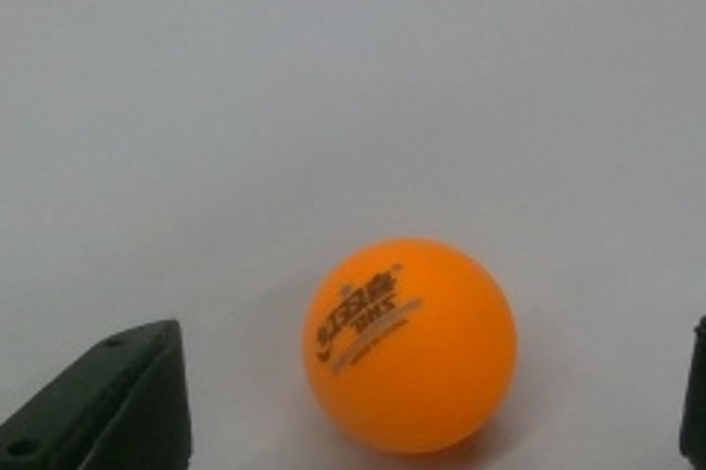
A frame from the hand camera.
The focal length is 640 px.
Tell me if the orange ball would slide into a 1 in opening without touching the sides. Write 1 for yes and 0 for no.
0
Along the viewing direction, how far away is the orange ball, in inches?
The orange ball sits about 4.1 in away.
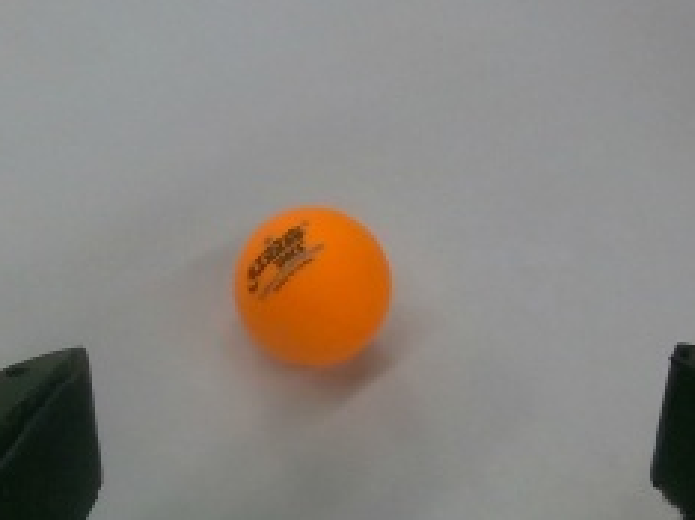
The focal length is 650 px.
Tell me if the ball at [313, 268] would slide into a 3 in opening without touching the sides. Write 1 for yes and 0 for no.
1
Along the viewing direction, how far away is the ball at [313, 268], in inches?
The ball at [313, 268] sits about 5.8 in away.
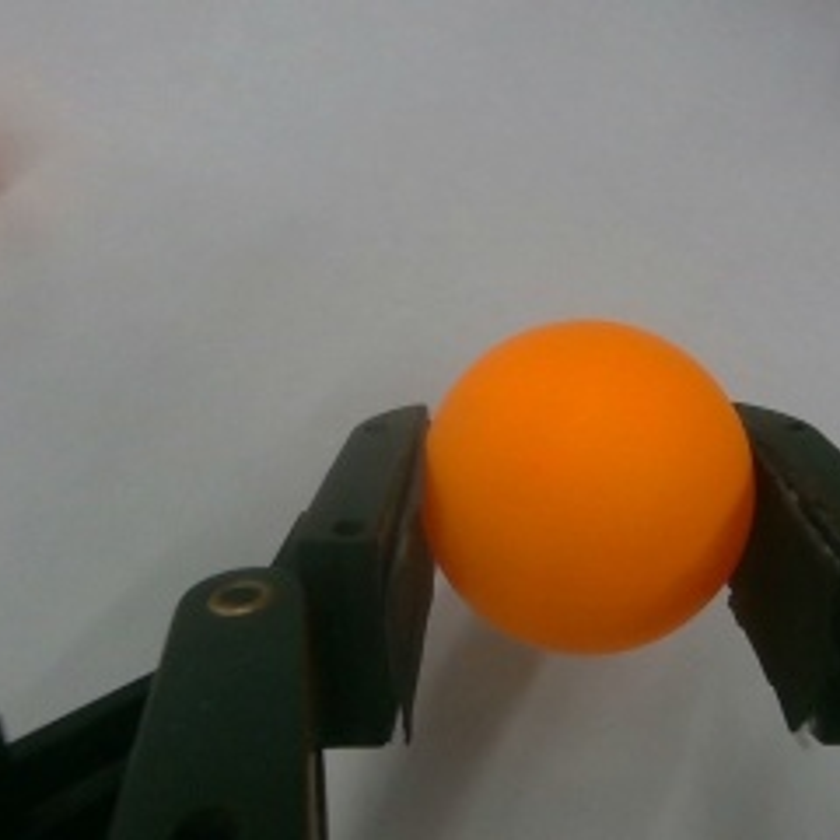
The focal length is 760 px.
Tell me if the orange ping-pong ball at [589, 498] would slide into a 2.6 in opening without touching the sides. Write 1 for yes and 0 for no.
1
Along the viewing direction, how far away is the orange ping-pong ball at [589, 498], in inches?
The orange ping-pong ball at [589, 498] sits about 3.0 in away.
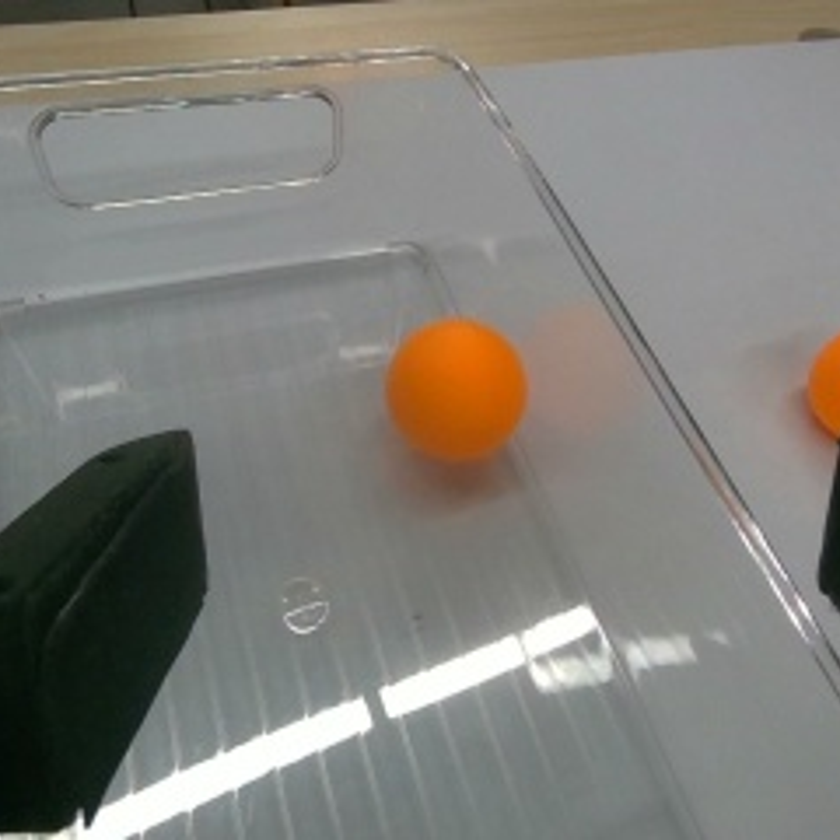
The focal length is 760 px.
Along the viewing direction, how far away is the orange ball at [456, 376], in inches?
The orange ball at [456, 376] sits about 8.0 in away.
